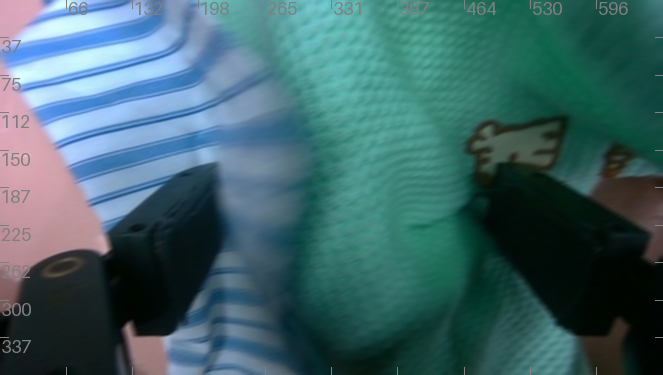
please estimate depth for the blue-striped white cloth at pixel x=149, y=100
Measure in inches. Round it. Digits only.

4

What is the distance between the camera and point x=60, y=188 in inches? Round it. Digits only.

5

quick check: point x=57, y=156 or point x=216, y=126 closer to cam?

point x=216, y=126

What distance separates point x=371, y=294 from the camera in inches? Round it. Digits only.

3

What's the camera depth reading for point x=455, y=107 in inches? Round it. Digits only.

3

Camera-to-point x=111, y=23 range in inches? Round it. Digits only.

4

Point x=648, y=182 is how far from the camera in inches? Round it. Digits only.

4

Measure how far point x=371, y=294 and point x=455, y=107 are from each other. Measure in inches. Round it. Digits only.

2

